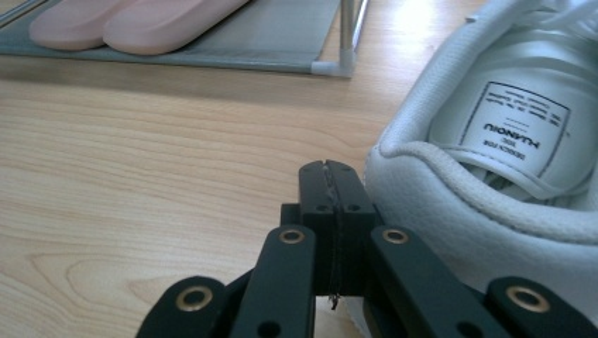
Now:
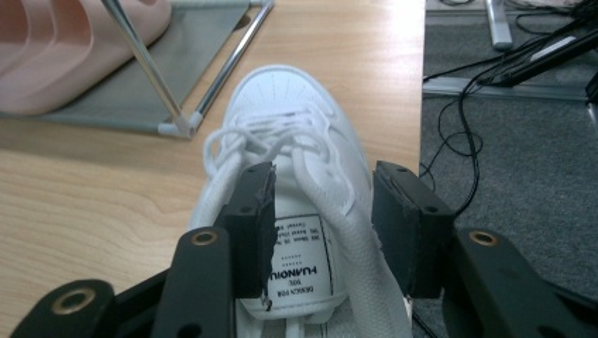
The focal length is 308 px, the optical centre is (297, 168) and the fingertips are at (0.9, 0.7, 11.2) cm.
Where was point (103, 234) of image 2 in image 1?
[285, 168]
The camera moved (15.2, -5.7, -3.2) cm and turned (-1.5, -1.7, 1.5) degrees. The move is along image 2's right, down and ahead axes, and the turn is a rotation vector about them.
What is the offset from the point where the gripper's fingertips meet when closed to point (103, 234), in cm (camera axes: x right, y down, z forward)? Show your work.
Same point in image 1: (285, 168)
Lens distortion: small
With the camera's turn undone = (285, 168) rotated by (1.5, 1.7, -1.5) degrees = (294, 160)
Shift in x = 294 - 103 = 191 px
Pixels from centre = 294 - 297 = -3 px
Depth = (focal length · move right - pixels from centre · move ahead) / shift = (308 · 15.2 - (-3) · (-3.2)) / 191 = (4681.6 - 9.6) / 191 = 4672 / 191 = 24.5 cm
Right of the camera ≈ -15.6 cm
Down from the camera ≈ 5.3 cm
From the fingertips = (right, down, depth) - fingertips = (-15.6, 5.3, 24.5) - (0.9, 0.7, 11.2) = (-16.5, 4.6, 13.3) cm
Is that point where the fingertips would close? no
